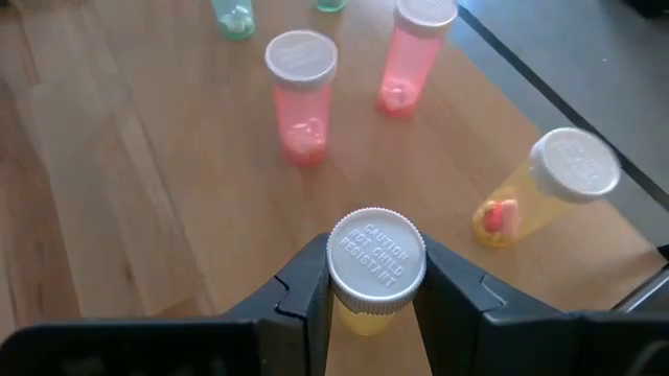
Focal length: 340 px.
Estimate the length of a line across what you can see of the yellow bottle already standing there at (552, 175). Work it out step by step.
Physical size ≈ 6.4 cm
Opposite edges: (472, 219), (607, 147)
Size in the image = √((607 − 472)² + (219 − 147)²) = 153 px
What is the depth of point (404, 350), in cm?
13.9
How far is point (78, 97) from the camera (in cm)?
36.0
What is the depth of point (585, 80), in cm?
164.5
